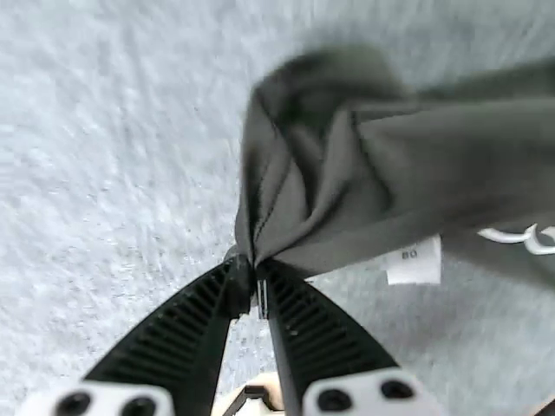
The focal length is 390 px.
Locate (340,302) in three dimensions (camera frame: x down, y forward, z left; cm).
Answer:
(6.0, 23.9, -4.5)

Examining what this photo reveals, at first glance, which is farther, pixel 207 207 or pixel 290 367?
pixel 207 207

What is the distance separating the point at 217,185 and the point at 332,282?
91mm

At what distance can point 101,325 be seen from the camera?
249 millimetres

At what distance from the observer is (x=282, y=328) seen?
9.7 cm

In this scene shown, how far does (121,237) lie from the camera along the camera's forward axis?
22.1 cm

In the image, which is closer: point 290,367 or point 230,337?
point 290,367

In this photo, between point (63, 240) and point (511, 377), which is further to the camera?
point (511, 377)

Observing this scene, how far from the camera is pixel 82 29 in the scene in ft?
0.566

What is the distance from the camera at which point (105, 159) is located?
7.88 inches

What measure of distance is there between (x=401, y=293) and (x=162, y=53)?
0.185 metres

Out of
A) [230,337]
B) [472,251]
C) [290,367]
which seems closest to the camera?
[290,367]

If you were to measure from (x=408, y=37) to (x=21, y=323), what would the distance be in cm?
27.2

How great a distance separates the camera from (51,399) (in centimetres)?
7.0

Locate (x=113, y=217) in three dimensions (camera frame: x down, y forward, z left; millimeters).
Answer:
(8, 215, 84)

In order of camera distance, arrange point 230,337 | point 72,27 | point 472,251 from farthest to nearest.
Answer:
point 230,337 > point 472,251 > point 72,27

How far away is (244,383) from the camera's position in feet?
0.872

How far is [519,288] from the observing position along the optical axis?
234 millimetres

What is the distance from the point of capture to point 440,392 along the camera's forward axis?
10.63 inches

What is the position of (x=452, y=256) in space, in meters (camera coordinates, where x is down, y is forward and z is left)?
(0.030, 0.218, -0.102)

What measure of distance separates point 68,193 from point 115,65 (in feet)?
0.243

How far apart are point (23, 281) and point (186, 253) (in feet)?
0.325

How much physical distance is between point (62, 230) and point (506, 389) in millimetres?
303
